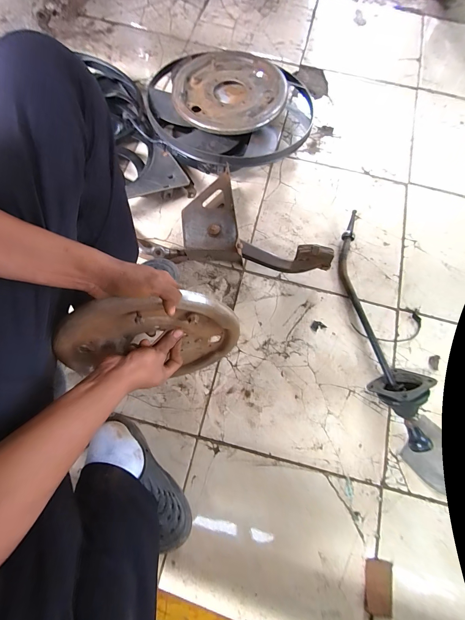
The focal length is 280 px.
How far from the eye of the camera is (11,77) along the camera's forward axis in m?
0.299

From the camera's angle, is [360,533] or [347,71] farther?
[347,71]

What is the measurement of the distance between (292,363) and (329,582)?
0.404 m

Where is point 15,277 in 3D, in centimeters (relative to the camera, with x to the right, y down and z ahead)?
(-25.6, -3.8, 32.5)

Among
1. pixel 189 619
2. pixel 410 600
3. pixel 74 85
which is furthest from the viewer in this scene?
pixel 410 600

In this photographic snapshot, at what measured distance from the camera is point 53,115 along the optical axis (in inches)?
12.51

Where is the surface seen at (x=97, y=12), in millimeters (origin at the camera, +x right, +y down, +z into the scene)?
(-448, -987, 917)

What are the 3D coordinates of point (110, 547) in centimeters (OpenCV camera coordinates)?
(-14.8, 28.9, 33.6)

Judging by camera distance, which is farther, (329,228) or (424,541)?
(329,228)

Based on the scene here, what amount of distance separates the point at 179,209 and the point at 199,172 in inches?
4.84

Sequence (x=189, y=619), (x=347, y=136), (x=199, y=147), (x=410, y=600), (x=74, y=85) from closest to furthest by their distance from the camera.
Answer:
(x=74, y=85) < (x=189, y=619) < (x=410, y=600) < (x=199, y=147) < (x=347, y=136)

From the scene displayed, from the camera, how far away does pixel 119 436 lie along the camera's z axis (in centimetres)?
50.9

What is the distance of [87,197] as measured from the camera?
38.9 cm

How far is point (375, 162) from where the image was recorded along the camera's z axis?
30.88 inches

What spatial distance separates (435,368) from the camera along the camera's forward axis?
2.053ft

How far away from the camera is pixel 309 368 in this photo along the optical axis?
0.634 meters

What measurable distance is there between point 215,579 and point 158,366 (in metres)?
0.436

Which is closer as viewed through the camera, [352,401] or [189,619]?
[189,619]

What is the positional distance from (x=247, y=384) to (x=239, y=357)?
0.207 feet

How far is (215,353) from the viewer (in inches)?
22.14

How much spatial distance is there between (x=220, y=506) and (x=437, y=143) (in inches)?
43.56

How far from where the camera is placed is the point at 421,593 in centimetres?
50.9

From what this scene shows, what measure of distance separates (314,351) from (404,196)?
51.2cm
